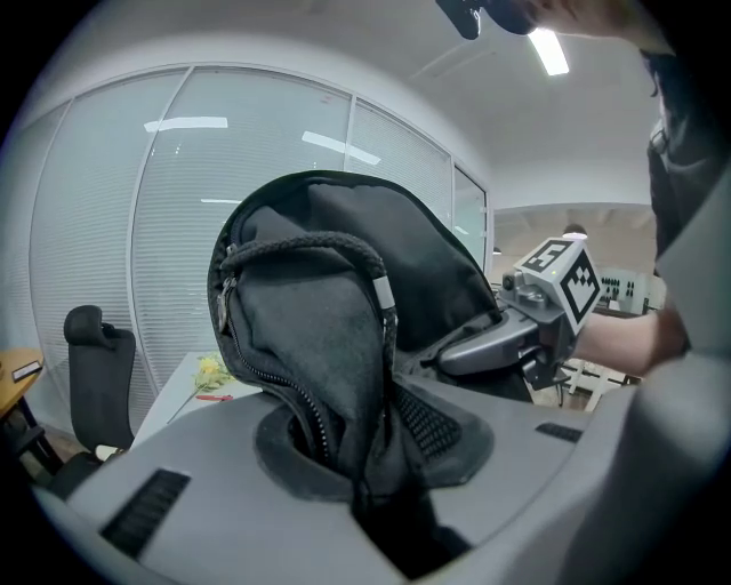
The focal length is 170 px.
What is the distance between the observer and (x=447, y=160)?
4.591 feet

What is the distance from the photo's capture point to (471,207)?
69.10 inches

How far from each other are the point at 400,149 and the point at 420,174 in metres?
0.263

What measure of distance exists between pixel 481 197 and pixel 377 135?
1727 mm

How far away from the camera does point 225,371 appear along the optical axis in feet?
1.548

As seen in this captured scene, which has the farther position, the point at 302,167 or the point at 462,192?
the point at 462,192

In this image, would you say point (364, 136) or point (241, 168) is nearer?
point (241, 168)

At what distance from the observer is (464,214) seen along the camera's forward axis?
5.456 ft

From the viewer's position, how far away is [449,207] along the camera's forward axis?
4.708 ft

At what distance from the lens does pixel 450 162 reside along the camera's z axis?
1414mm

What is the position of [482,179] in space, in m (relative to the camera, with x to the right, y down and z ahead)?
(1.497, -1.455, 1.765)

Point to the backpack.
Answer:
(332, 344)

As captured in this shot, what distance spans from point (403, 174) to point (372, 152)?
287 millimetres

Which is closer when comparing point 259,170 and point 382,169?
point 259,170

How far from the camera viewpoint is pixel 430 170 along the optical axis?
1277 mm

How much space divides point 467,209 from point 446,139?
80.0 cm

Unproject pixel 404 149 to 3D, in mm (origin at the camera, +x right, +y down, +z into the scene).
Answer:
(297, -1132, 1123)

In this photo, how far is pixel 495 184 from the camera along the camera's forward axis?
6.239 ft
